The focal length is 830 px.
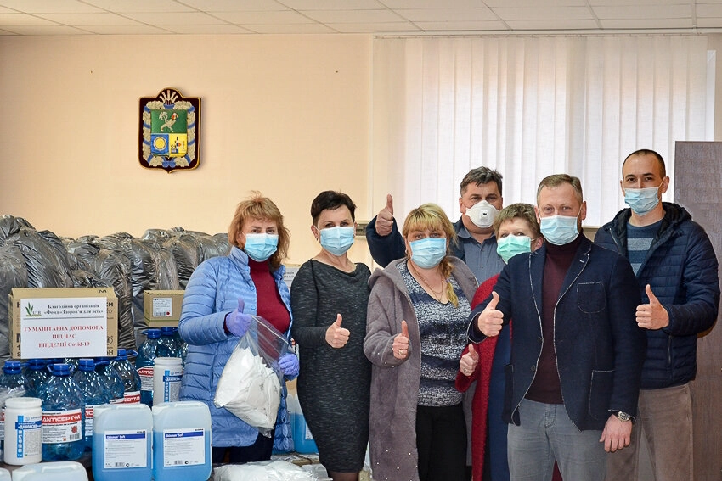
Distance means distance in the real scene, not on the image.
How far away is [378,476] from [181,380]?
2.47 ft

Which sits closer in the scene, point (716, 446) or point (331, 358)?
point (331, 358)

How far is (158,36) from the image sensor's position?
678cm

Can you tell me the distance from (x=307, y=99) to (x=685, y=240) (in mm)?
4161

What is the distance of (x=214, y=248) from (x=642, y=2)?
10.3ft

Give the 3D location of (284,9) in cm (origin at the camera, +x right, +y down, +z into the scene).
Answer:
(-53, -159, 568)

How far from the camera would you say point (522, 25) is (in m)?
5.92

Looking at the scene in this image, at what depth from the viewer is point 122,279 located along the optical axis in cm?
312

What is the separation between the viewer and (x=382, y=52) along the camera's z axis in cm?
640

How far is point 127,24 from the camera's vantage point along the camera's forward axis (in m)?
6.36

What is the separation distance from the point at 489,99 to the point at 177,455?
451 cm

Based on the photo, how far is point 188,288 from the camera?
277 centimetres

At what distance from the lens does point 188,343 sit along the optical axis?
8.92ft

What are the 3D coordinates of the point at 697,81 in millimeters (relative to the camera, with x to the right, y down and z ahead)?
(2430, -1146, 5953)

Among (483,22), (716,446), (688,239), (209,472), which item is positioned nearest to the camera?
(209,472)

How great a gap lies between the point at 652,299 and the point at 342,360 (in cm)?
104

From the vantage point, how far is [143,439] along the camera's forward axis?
2.33 metres

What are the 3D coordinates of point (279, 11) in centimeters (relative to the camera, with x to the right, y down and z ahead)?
(-57, -159, 573)

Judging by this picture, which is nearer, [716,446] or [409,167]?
[716,446]

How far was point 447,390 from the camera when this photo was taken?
9.20 ft

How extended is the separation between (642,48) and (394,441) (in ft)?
14.2

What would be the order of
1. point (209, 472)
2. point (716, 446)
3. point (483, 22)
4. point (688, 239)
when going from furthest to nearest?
point (483, 22) > point (716, 446) > point (688, 239) > point (209, 472)

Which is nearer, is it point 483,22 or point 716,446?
point 716,446
